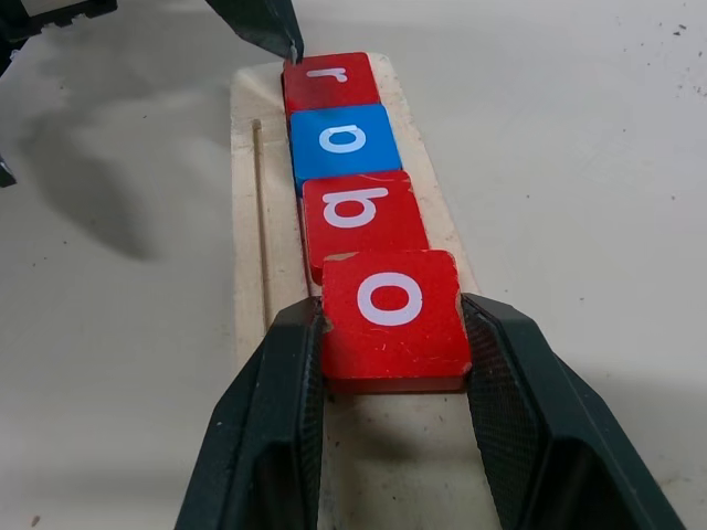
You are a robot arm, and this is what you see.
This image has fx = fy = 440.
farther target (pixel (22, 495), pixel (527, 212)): pixel (527, 212)
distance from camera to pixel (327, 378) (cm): 8.4
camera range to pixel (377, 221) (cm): 11.0
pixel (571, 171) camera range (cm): 13.2
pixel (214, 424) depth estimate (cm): 6.3
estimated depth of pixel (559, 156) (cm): 13.6
